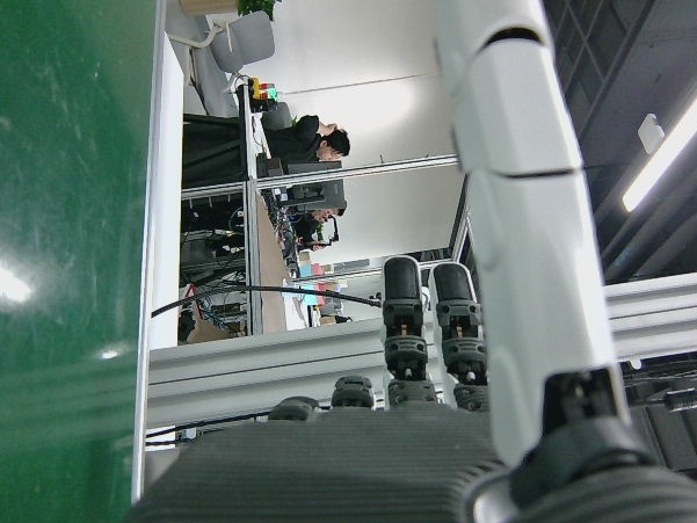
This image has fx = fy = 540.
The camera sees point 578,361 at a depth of 2.6 inches.
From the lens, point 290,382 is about 17.2 inches away.
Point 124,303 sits 11.8 inches from the camera.
